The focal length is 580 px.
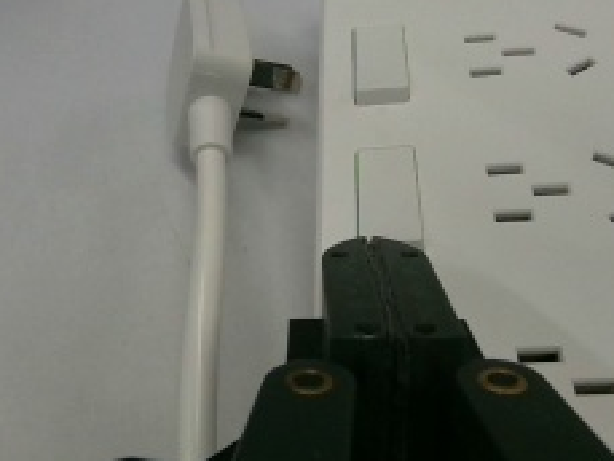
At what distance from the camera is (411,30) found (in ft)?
0.53

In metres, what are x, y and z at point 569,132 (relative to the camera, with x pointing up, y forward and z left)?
(0.023, 0.135, -0.061)

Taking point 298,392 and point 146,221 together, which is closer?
point 298,392

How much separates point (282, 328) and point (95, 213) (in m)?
0.07

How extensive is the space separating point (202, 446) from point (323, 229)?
5.3 centimetres

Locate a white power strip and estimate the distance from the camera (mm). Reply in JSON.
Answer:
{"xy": [532, 170], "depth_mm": 130}

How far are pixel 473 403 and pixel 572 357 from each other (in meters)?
0.05

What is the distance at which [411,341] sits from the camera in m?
0.07

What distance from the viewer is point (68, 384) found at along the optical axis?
14.5cm

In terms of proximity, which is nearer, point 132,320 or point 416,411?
point 416,411

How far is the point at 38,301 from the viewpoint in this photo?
0.521 ft

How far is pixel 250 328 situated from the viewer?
0.15m

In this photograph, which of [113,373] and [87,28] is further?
[87,28]

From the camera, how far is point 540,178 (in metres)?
0.13

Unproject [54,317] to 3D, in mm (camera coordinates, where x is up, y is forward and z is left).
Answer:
(-23, 156, 67)

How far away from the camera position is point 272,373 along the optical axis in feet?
0.24

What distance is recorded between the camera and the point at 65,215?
0.17m

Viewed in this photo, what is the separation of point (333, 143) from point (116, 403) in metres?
0.08
